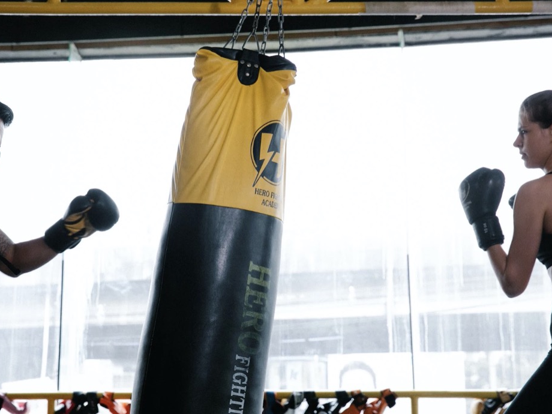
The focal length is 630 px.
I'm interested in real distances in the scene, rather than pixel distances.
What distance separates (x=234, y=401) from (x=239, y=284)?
1.12 ft

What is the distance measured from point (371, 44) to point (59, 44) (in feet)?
8.01

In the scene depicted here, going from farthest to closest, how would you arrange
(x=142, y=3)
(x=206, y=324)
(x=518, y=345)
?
(x=518, y=345)
(x=142, y=3)
(x=206, y=324)

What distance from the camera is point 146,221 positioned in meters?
4.62

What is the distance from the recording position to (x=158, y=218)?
4.62m

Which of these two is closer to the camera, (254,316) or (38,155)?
(254,316)

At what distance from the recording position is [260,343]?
1936 mm

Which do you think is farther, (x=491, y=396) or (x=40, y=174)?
(x=40, y=174)

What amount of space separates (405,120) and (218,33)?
1.63 m

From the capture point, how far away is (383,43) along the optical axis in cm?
481

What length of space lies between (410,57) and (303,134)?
3.27 ft

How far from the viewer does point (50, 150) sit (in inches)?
185

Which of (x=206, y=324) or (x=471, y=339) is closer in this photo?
(x=206, y=324)

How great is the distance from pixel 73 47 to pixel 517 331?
390cm

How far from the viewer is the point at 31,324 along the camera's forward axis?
4614 millimetres

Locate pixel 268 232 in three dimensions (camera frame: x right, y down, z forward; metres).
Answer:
(-0.02, 0.08, 2.00)

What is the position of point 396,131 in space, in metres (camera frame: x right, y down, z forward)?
(0.86, -0.54, 4.51)

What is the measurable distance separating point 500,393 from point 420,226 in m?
1.36

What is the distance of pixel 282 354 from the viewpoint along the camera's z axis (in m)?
4.44

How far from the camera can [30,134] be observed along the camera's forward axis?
476cm

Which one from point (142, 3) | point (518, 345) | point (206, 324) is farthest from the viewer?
point (518, 345)

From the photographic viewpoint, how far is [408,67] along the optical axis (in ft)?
15.3

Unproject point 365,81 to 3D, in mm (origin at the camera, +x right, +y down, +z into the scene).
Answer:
(656, -922, 4647)
